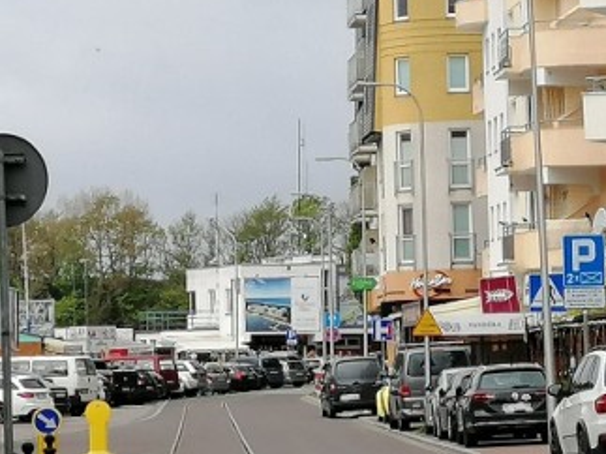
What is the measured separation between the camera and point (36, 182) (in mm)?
15159

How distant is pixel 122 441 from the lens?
52.5 m

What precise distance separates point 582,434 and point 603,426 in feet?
1.91

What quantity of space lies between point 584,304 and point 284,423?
2949 centimetres

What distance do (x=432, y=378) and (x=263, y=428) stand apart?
563 cm

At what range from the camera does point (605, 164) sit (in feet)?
216

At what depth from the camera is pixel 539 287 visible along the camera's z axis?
44559 millimetres

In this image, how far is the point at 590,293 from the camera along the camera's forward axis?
121 feet

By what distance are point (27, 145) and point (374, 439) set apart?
3732 centimetres

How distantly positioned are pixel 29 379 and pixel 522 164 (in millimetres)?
15769

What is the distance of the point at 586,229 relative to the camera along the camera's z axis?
6642cm

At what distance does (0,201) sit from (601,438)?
668 inches

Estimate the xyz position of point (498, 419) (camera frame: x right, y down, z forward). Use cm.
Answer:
(366, 361, 4481)

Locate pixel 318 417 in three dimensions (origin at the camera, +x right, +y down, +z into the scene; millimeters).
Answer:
(456, 5792, 72547)

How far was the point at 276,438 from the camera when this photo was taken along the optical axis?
53810 mm

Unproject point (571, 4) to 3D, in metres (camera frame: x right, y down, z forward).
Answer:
(7.64, -6.34, 68.21)

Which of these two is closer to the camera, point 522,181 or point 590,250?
point 590,250

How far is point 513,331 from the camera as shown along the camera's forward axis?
62824 millimetres

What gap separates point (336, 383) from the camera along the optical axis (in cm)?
7044
